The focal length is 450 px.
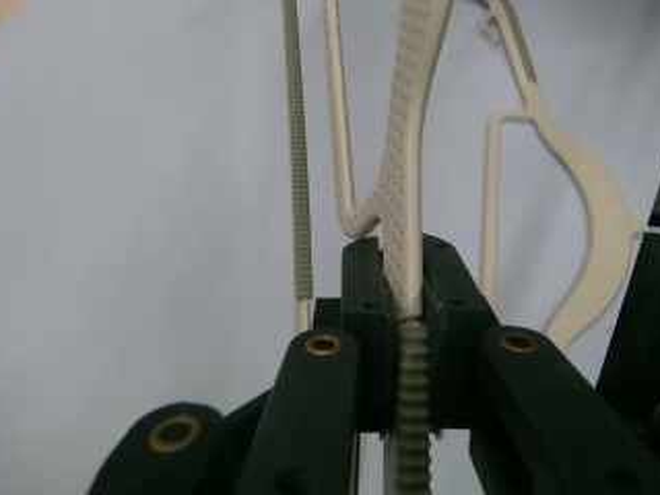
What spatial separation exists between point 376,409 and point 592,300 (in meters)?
0.170

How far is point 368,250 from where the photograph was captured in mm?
119

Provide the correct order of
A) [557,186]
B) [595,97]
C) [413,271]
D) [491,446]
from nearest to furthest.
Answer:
[491,446] → [413,271] → [557,186] → [595,97]

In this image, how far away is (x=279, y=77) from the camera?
30.8 cm

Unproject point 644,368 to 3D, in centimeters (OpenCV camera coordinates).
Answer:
(19.7, 7.6, 27.0)

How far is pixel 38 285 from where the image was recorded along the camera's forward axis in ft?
0.826

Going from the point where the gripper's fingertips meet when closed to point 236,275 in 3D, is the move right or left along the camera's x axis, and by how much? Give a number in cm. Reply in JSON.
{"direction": "left", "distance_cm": 6.4}

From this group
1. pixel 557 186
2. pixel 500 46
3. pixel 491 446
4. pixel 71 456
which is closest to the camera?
pixel 491 446

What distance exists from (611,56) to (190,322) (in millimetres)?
301

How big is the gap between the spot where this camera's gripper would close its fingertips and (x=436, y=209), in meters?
0.139

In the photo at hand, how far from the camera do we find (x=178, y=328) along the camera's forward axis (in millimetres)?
229

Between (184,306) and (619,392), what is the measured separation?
26.5 cm

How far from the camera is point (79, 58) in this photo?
0.346 meters

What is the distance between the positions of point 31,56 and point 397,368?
1.320ft

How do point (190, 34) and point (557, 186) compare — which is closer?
point (557, 186)

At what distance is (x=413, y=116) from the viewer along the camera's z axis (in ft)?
0.285

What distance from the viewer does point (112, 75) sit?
33.1 cm

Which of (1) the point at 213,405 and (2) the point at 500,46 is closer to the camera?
(1) the point at 213,405

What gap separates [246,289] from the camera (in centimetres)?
23.4

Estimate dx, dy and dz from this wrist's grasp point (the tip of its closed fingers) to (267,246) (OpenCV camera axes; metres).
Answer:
(-0.048, -0.008, 0.132)

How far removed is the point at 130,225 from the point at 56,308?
0.058 metres

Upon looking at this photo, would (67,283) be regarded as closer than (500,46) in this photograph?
Yes

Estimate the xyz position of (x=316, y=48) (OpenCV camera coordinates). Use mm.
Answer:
(-9, -141, 318)

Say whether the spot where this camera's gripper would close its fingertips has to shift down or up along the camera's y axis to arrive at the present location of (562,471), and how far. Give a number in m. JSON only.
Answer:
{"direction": "down", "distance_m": 0.017}

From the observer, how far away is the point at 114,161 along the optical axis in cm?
29.0

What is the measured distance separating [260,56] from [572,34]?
21.4 centimetres

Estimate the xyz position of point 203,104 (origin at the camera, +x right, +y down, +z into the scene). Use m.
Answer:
(-0.085, -0.097, 0.305)
